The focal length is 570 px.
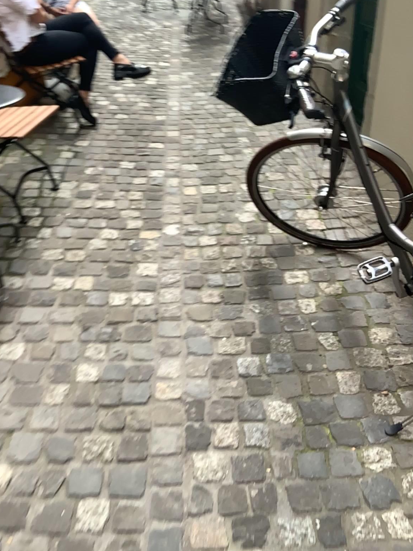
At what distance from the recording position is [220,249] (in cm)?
269

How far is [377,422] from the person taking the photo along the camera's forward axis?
1.83 meters

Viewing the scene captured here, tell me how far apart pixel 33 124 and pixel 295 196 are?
4.46 ft

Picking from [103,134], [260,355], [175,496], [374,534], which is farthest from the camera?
[103,134]

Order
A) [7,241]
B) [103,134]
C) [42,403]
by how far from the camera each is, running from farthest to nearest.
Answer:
[103,134] → [7,241] → [42,403]

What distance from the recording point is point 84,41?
375 centimetres

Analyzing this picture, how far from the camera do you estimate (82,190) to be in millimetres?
3153

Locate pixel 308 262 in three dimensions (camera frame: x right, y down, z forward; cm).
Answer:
(45, -6, 256)

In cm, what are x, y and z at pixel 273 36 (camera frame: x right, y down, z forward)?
(25, -88, 206)

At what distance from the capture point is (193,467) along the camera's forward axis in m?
1.72

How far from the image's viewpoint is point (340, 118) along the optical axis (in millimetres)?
1991

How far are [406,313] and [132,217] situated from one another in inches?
55.9

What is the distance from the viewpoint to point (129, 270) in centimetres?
254

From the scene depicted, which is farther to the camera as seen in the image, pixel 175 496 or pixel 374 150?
pixel 374 150

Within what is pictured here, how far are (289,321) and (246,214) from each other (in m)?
0.86

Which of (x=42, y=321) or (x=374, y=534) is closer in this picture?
(x=374, y=534)

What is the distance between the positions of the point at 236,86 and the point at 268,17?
1.20 feet

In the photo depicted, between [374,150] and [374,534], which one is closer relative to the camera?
[374,534]

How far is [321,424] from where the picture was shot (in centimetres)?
183

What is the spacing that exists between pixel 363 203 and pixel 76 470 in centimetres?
155

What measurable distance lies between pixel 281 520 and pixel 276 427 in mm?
316

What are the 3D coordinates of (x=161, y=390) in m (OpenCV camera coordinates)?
(-0.15, 0.39, 1.97)

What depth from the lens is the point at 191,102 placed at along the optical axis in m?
4.41
